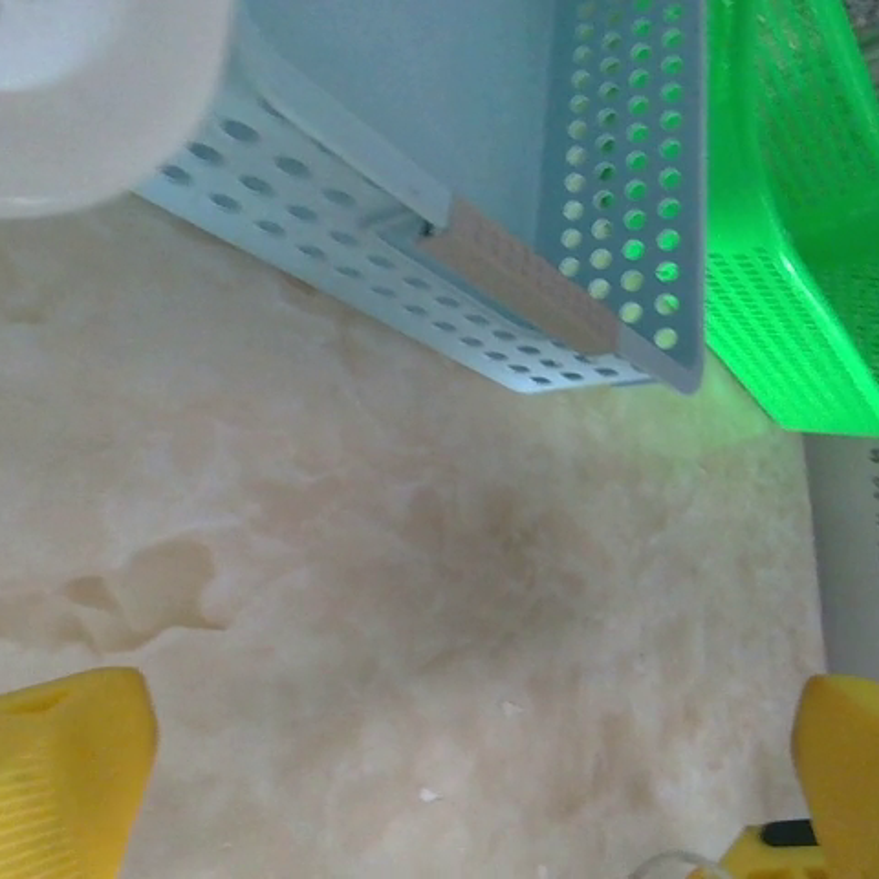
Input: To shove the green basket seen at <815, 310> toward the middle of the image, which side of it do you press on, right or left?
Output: right
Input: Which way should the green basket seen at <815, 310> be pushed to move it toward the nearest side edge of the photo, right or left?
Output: right
